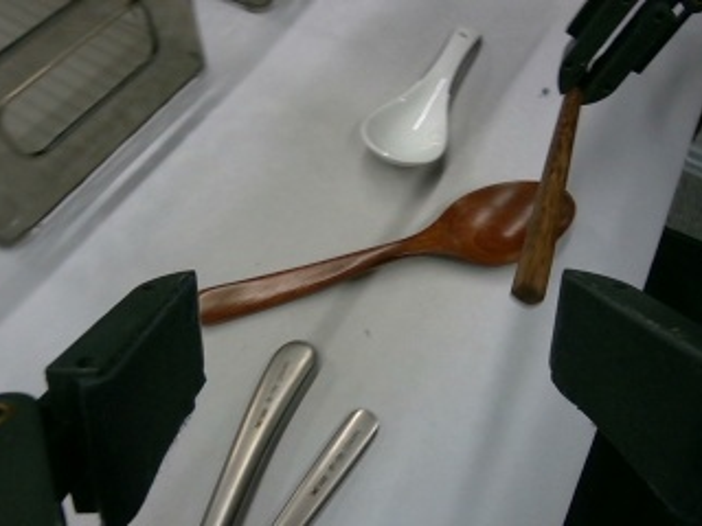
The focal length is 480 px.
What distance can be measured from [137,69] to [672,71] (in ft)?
1.03

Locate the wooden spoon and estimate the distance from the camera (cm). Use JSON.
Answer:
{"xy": [402, 248], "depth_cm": 21.7}

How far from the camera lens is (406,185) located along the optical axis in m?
0.25

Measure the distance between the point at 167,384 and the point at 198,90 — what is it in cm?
22.5

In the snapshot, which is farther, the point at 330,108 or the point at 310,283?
the point at 330,108

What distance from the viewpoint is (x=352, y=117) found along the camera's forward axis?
0.869 ft

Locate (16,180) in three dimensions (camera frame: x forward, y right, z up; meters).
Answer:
(0.198, -0.142, 0.035)

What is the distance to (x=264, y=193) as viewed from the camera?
23.9 cm

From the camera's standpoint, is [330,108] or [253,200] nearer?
[253,200]

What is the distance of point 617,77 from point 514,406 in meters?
0.14

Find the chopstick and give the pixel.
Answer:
[545,198]

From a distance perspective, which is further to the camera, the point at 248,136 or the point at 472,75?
the point at 472,75

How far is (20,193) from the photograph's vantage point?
20.3 cm

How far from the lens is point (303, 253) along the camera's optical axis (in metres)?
0.23

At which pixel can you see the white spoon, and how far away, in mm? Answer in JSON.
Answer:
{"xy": [417, 108], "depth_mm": 255}

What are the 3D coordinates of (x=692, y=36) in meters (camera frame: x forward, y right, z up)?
(0.316, 0.224, 0.149)

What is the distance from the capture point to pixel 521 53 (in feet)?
0.97

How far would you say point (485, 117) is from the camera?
0.27 metres

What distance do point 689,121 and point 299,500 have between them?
0.30m

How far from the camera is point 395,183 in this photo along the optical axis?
0.811 feet
